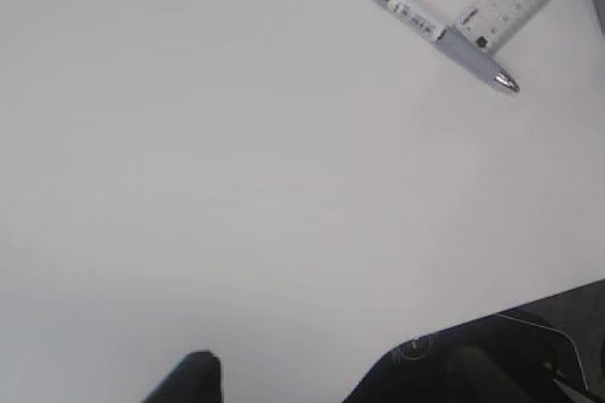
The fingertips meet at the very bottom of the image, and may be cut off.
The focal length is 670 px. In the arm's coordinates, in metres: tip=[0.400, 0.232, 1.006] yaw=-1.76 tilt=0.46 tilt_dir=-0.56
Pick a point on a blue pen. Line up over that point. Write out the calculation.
Blue pen: at (410, 13)
Going straight down, the gripper lands at: (247, 308)
Error right in the image ≈ 0.087 m
Error up in the image ≈ 0.162 m
Image right, in the arm's axes = (cos(yaw), sin(yaw)) = (cos(-1.76), sin(-1.76)) = (-0.188, -0.982)
Image up, in the arm's axes = (-sin(yaw), cos(yaw)) = (0.982, -0.188)
Move = error right × image right + error up × image up = 0.087 × (-0.188, -0.982) + 0.162 × (0.982, -0.188) = (0.143, -0.116) m
New position = tip + move = (0.400, 0.232) + (0.143, -0.116) = (0.543, 0.116) m
Length of the move = √(0.143² + (-0.116)²) = 0.184 m
Already lined up (within 0.02 m)? 0.184 ≥ 0.02, so no
